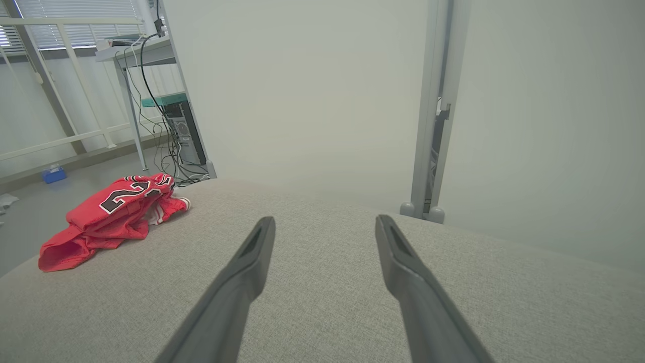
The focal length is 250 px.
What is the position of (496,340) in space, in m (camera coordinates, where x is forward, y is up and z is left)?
(0.210, -0.120, -0.151)

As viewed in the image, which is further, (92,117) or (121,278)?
(92,117)

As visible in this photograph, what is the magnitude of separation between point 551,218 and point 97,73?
3.306m

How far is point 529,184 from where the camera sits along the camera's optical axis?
51.0 centimetres

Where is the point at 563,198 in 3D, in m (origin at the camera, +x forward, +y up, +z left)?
(0.486, 0.007, -0.490)

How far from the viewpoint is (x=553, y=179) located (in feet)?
1.583

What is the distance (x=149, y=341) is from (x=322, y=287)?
0.585 ft

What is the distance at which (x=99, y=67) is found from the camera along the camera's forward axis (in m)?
2.201

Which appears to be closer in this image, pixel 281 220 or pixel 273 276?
pixel 273 276

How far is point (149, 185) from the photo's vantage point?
0.417m

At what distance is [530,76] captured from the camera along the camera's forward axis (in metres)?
0.436

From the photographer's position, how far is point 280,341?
0.226 m

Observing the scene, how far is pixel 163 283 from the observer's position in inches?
11.98

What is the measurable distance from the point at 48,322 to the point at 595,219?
2.925 ft

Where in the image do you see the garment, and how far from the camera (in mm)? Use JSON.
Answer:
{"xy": [108, 220], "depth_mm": 375}

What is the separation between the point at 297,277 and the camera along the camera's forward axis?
292mm

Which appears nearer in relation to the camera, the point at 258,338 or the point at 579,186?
the point at 258,338

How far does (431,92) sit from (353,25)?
235 mm
